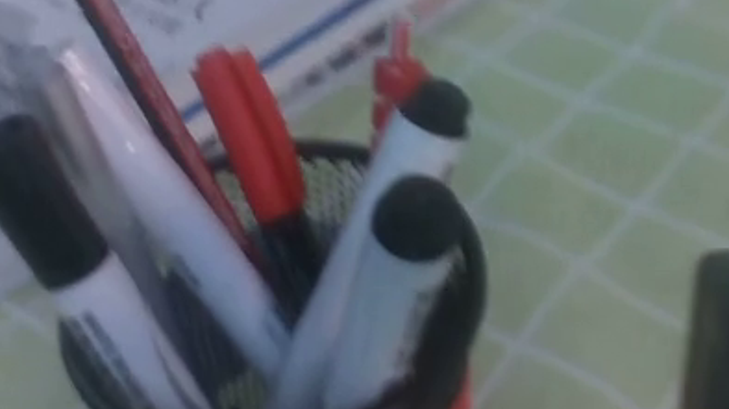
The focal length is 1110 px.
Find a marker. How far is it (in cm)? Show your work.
Pixel: (419, 217)
Endpoints: (354, 291), (430, 314)
Apparent size = √((430 − 354)² + (314 − 291)²) = 79 px
Actual size ≈ 1.4 cm
Depth = focal length × actual size ÷ apparent size = 1110 × 1.4 ÷ 79 = 19.7 cm
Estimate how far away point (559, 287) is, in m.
0.367
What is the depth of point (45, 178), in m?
0.209
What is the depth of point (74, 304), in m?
0.217
